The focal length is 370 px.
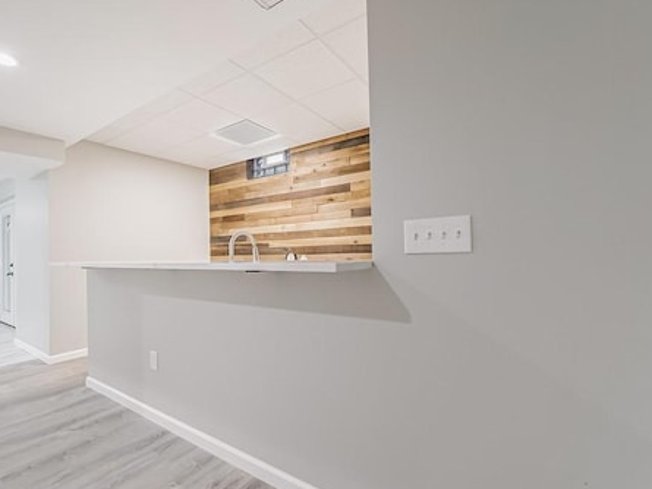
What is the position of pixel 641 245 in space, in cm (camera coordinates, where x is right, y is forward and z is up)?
(88, 116, 0)

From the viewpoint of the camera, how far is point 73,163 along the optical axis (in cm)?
403

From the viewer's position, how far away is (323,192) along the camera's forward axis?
15.0 ft

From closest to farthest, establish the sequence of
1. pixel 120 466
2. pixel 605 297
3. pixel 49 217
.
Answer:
pixel 605 297
pixel 120 466
pixel 49 217

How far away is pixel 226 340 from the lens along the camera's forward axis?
6.77 ft

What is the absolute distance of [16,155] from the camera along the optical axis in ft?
11.0

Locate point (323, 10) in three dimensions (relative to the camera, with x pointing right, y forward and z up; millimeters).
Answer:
(-32, 2150, 1363)

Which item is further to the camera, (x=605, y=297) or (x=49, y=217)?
(x=49, y=217)

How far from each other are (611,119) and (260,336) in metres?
1.64

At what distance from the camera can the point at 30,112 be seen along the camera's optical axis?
9.77ft

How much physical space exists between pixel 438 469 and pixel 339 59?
254 centimetres

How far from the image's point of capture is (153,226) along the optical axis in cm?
492

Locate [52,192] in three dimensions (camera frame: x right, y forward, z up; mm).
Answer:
(-3105, 3817, 588)

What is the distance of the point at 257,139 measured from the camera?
4.32m

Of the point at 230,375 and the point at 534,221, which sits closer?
the point at 534,221

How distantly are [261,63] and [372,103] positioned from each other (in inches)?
57.4

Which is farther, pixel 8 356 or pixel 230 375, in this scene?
pixel 8 356

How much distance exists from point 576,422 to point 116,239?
479cm

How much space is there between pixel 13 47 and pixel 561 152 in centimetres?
300

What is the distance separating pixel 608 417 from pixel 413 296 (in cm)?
65

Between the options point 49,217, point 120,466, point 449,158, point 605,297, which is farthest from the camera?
point 49,217

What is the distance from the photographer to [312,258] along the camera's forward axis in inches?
181

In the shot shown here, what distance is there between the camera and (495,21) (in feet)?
4.46
